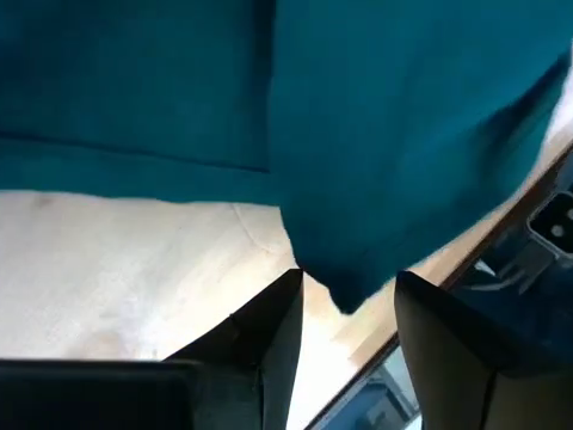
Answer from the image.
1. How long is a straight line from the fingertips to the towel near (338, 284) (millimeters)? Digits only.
28
